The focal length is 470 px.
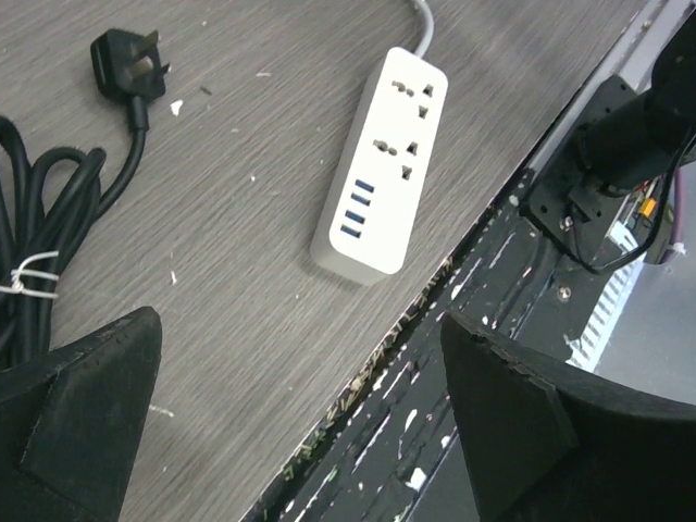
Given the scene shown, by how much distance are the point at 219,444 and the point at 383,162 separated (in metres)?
0.19

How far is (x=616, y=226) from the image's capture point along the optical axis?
400 mm

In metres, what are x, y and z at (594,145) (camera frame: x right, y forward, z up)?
(0.192, 0.384, 0.091)

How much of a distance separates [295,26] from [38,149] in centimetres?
19.0

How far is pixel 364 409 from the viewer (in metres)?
0.28

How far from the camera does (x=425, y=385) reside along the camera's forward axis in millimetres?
296

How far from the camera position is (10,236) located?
19.3 centimetres

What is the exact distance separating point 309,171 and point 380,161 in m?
0.05

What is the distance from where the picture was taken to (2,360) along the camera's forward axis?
0.611 feet

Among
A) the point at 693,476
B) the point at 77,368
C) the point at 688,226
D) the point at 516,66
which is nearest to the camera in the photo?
the point at 693,476

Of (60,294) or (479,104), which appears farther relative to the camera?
(479,104)

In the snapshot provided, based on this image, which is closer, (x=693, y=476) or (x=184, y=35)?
(x=693, y=476)

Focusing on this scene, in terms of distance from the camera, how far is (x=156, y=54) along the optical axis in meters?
0.26

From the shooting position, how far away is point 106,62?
0.24 m

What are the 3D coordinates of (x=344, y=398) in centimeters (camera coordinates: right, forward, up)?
(-0.3, 27.3, -8.0)

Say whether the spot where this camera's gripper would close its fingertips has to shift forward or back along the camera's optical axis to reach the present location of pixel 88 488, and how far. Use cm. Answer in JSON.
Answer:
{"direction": "back", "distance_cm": 5.3}

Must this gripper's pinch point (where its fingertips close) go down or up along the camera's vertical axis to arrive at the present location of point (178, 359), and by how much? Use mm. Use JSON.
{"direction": "down", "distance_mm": 33}

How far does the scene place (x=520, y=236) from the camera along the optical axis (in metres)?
0.36

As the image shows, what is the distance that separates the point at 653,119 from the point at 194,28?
310 mm

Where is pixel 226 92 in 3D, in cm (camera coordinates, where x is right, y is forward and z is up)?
(-7.8, 29.4, 10.7)

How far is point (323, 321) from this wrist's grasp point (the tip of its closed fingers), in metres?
0.13

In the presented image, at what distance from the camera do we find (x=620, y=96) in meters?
0.44

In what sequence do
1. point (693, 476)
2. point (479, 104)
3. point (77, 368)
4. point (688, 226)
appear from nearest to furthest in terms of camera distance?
1. point (693, 476)
2. point (77, 368)
3. point (479, 104)
4. point (688, 226)

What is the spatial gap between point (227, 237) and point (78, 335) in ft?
0.31

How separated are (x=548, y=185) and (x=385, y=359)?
197mm

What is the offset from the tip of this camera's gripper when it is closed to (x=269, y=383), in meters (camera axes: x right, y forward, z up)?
(-0.029, 0.109, -0.049)

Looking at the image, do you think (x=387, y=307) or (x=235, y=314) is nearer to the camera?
(x=235, y=314)
